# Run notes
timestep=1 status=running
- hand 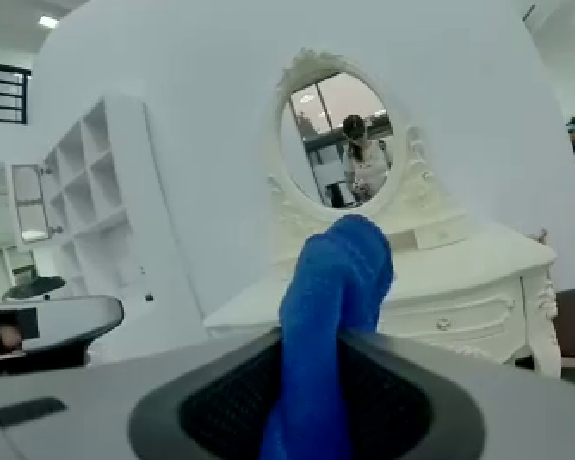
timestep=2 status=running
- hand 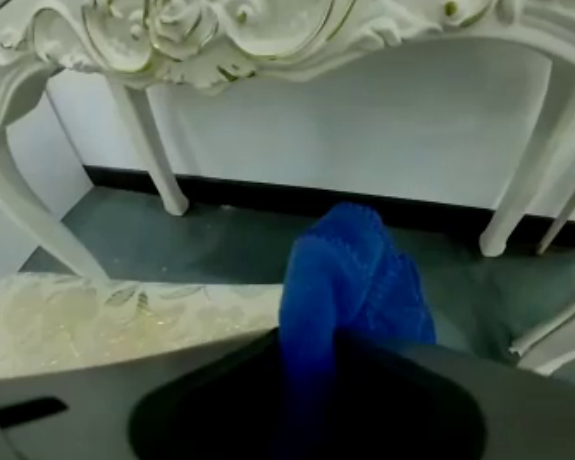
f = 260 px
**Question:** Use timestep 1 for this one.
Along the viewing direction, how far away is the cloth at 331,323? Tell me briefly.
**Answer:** Looks like 101 millimeters.

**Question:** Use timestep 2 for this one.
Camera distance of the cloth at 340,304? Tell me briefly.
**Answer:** 105 millimeters or so.

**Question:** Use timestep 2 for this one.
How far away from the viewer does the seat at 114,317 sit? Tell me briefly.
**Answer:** Close to 138 millimeters.

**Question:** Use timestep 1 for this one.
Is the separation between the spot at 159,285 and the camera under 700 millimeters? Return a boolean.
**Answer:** False

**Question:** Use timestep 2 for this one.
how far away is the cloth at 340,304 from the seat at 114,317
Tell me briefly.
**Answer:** Roughly 128 millimeters.

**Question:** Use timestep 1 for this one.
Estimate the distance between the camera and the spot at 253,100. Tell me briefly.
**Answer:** Close to 1072 millimeters.

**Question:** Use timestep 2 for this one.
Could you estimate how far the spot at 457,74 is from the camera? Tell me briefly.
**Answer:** It's roughly 394 millimeters from the lens.

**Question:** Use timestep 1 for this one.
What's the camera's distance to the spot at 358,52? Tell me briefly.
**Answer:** 853 millimeters, roughly.

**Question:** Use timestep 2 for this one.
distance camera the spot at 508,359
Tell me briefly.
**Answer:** Estimated at 458 millimeters.

